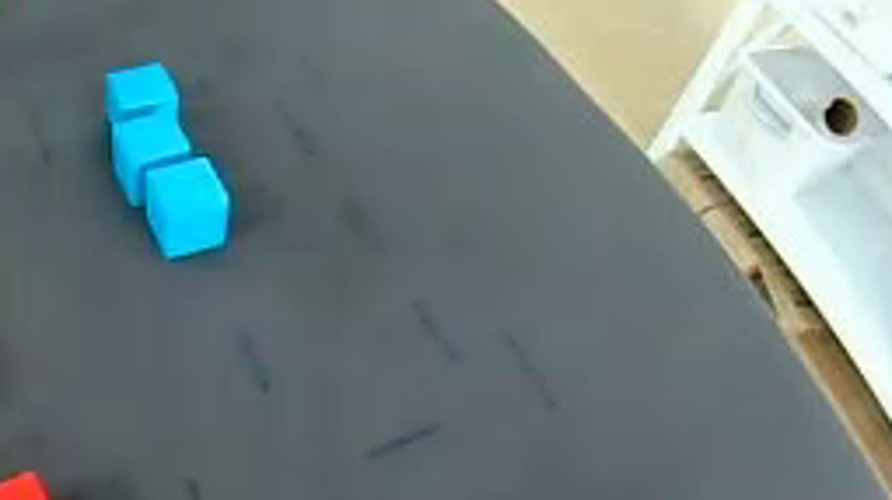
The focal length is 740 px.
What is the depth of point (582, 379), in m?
0.337
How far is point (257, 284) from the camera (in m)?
0.331
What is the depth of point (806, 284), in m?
1.325
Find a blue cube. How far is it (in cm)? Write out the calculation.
Position in the image: (187, 197)
Opposite edges: (177, 161), (199, 249)
Apparent span = √((199 − 177)² + (249 − 161)²) = 91 px
Actual span ≈ 4.1 cm
Distance = focal length × actual span ÷ apparent span = 740 × 4.1 ÷ 91 = 33.3 cm
